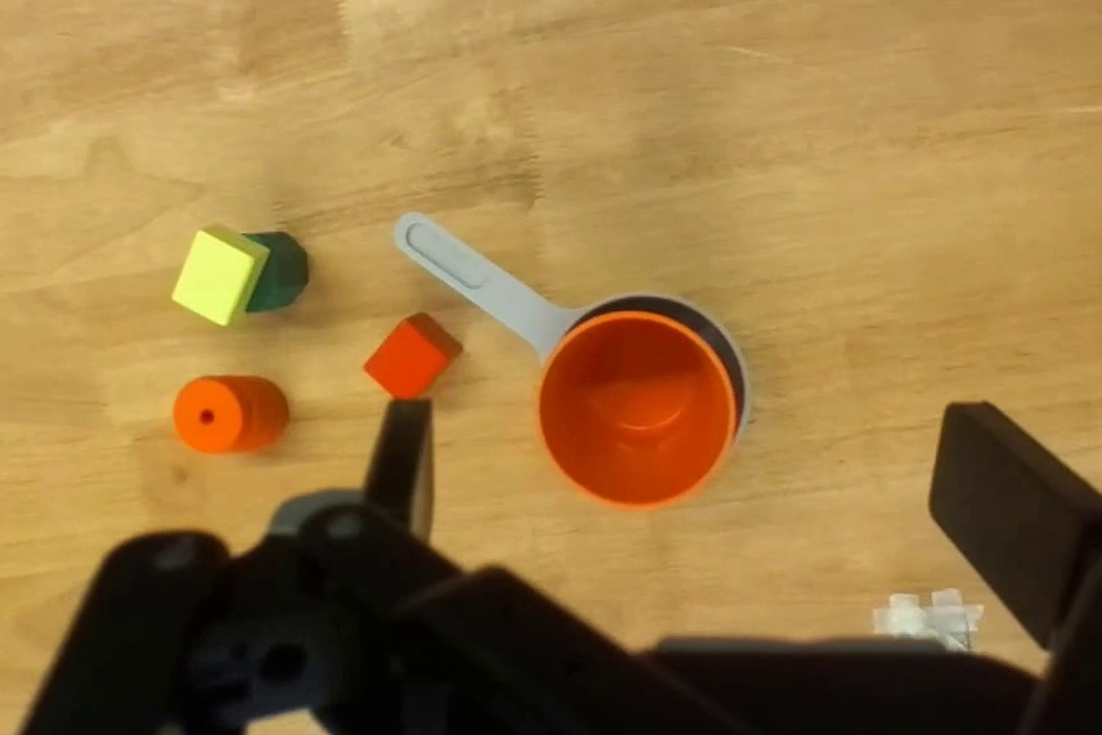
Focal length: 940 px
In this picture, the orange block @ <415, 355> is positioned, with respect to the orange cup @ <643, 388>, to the left.
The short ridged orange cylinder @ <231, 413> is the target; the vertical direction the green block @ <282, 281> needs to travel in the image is down.
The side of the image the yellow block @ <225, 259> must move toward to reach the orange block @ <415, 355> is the right.
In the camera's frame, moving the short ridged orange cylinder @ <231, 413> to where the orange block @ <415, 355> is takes 0.09 m to the right, 0.03 m up and 0.01 m back.
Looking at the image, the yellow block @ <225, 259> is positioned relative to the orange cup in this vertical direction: up.
